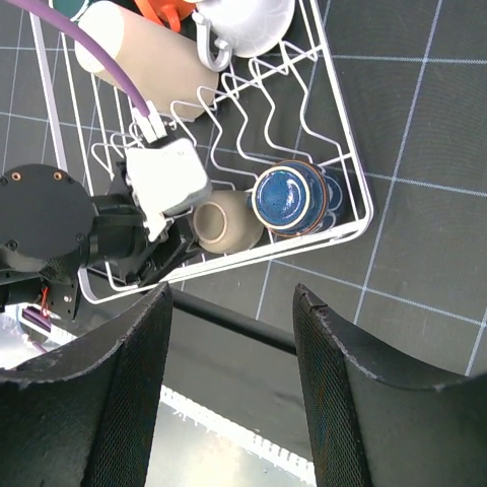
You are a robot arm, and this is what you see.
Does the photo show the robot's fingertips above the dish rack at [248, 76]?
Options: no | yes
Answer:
no
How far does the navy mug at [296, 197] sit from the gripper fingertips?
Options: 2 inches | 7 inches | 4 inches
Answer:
7 inches
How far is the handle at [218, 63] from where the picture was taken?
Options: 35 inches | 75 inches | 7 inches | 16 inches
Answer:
16 inches
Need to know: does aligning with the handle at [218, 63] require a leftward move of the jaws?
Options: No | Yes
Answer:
Yes
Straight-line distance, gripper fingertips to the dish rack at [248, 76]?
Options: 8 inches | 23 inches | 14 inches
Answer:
14 inches
